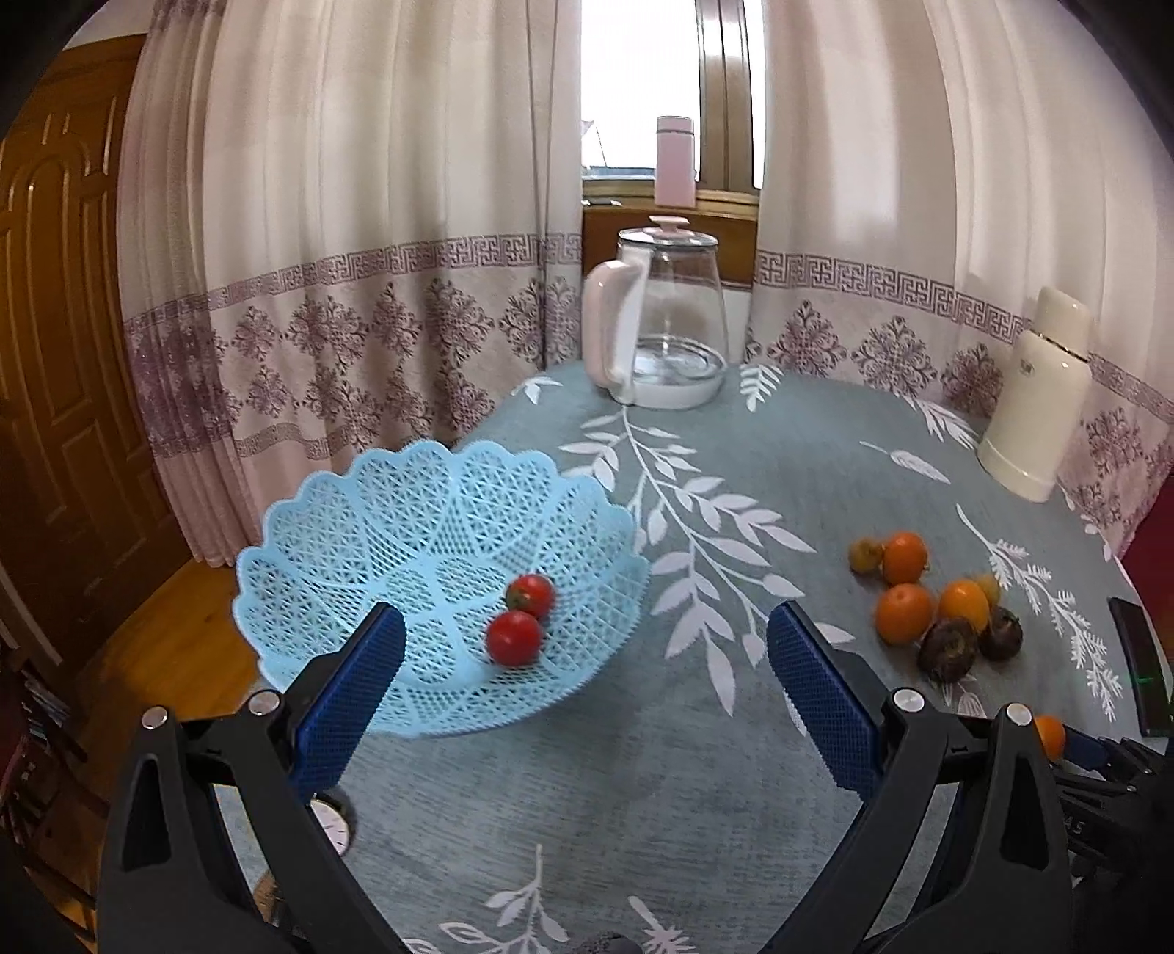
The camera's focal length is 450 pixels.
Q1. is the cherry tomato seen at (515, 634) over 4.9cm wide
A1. no

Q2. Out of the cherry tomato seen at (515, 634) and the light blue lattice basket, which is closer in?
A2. the cherry tomato

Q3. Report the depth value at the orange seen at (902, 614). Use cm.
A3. ~20.9cm

